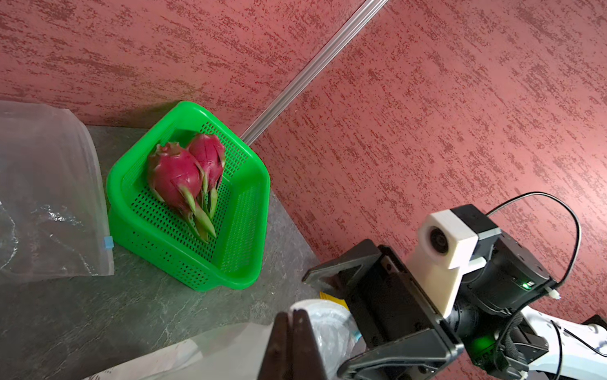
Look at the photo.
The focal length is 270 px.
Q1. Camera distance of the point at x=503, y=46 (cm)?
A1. About 68.6 cm

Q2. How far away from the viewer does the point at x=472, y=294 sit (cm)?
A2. About 28.3 cm

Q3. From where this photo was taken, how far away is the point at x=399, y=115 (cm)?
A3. About 78.9 cm

